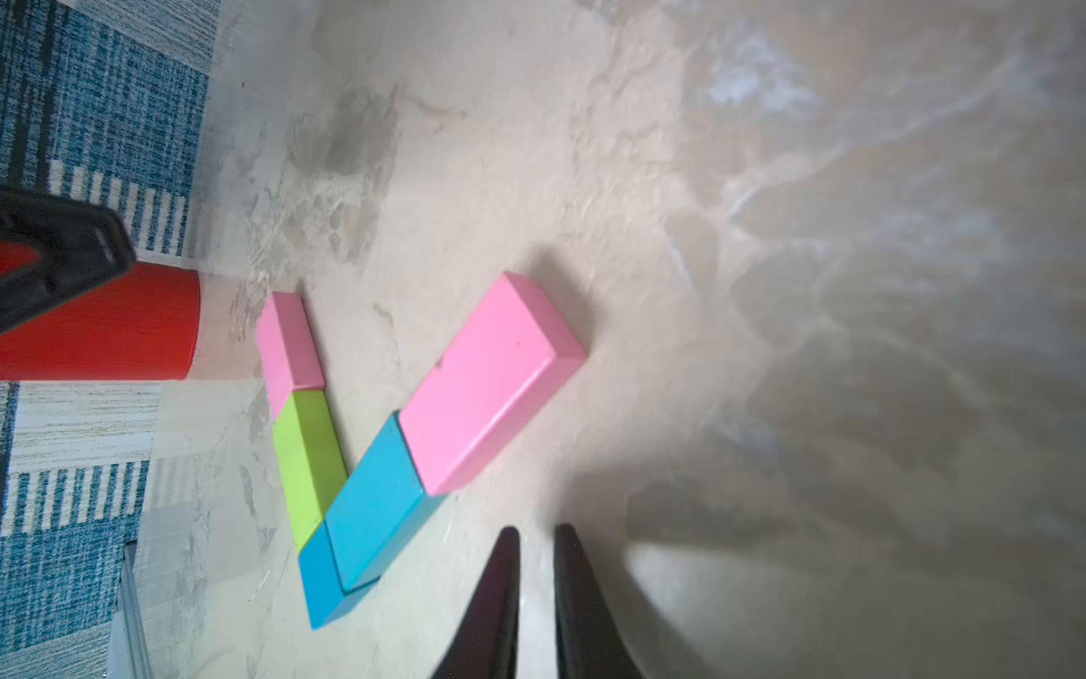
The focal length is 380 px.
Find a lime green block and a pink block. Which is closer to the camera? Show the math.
Lime green block: at (307, 444), depth ≈ 16.7 cm
Pink block: at (515, 352), depth ≈ 9.7 cm
Comparison: 9.7 < 16.7
Answer: pink block
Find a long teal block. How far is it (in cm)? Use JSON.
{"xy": [382, 507], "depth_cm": 12.7}
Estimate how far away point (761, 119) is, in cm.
8.0
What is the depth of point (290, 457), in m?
0.173
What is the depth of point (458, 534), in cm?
12.5
